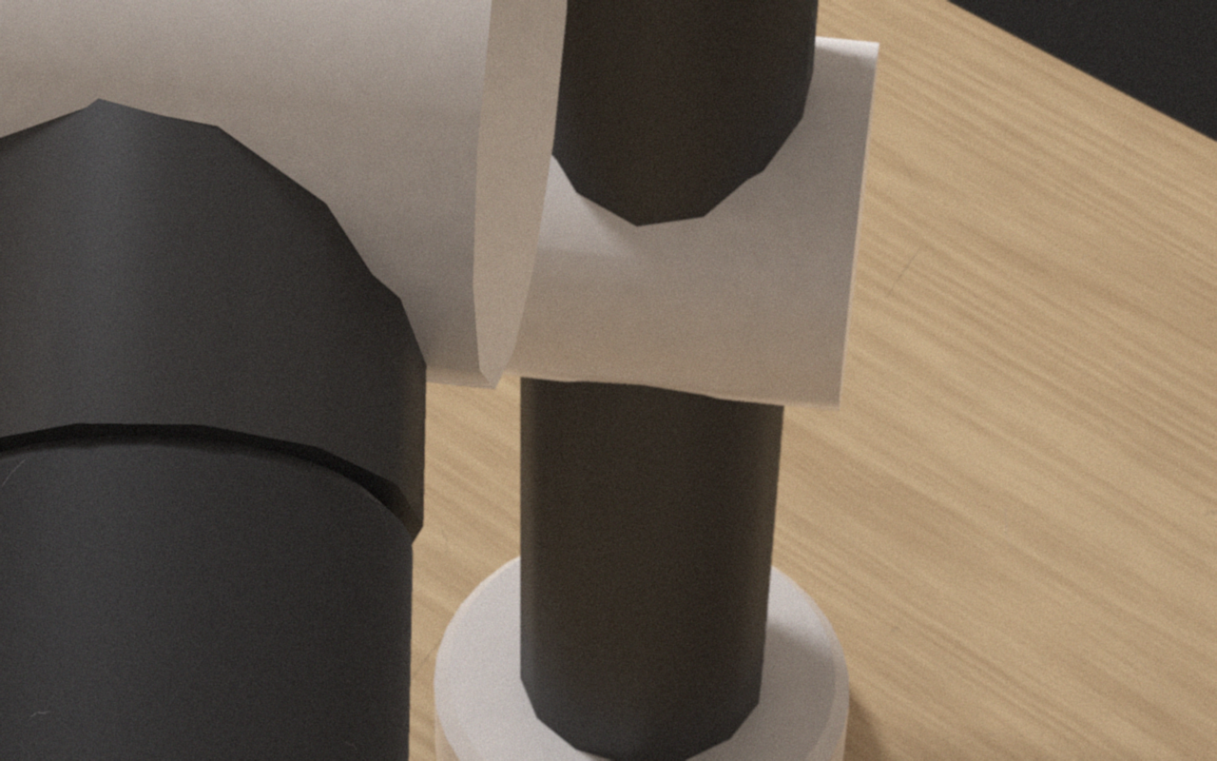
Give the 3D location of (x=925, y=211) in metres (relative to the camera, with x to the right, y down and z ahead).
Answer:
(0.104, -0.055, 1.048)

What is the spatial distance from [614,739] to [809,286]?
0.18 meters

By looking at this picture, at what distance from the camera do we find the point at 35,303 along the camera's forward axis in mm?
383

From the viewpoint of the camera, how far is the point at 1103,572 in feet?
3.07

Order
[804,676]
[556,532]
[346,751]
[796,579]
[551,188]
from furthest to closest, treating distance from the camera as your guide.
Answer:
1. [796,579]
2. [804,676]
3. [556,532]
4. [551,188]
5. [346,751]

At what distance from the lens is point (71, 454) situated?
374 millimetres

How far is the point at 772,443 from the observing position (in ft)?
2.55

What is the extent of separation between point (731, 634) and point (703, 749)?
42 mm

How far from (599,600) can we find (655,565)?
21 mm

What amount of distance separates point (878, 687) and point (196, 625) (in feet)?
1.81

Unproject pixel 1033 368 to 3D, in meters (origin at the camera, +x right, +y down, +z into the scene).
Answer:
(0.132, -0.004, 0.996)

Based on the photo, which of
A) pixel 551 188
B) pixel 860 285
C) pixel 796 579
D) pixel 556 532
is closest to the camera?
pixel 551 188

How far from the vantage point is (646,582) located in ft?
2.58

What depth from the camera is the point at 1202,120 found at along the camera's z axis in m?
2.21

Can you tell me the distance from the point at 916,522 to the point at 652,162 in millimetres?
286

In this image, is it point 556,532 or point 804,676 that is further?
point 804,676

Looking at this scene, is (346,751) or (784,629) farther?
(784,629)

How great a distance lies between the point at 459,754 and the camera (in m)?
0.84

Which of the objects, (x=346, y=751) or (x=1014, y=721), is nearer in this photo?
(x=346, y=751)

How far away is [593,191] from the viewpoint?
2.301 ft

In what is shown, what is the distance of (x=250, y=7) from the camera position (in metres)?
0.39

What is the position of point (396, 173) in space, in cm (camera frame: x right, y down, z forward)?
(-2.6, -2.5, 39.1)

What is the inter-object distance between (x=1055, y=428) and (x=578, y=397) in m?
0.27
